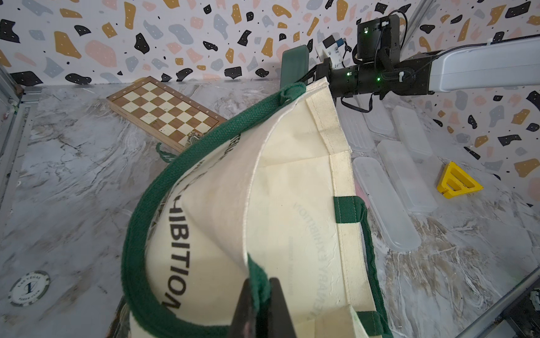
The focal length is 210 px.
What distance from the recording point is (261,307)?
78 mm

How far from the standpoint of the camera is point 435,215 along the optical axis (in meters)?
0.501

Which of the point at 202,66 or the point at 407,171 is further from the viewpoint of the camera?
the point at 202,66

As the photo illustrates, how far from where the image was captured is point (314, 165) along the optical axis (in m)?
0.295

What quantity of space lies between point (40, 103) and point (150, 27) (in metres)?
0.278

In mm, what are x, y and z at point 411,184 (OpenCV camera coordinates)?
(348, 36, 523)

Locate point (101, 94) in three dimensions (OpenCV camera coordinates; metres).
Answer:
(-0.397, -0.163, 0.482)

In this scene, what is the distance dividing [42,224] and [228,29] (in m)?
0.550

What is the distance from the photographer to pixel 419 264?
1.363 feet

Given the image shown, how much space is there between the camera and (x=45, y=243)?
29.4cm

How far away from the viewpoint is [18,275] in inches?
10.53

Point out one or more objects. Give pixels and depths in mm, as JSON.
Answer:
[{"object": "poker chip", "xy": [29, 287], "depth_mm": 263}]

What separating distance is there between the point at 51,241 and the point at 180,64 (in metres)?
0.469

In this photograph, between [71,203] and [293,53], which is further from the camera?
[293,53]

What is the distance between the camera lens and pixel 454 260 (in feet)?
1.438

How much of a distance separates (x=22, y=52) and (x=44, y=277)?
0.451 metres

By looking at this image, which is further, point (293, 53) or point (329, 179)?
point (293, 53)

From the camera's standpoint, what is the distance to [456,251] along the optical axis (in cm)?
45.2
